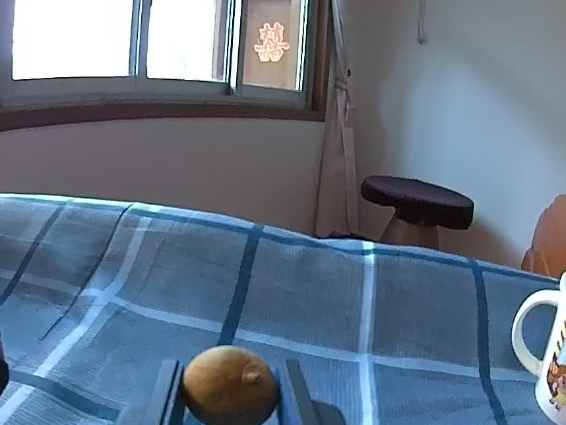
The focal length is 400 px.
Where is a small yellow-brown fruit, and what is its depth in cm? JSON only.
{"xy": [229, 388], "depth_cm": 10.4}
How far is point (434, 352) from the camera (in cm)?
28.1
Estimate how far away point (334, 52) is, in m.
2.041
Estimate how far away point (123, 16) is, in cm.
127.0
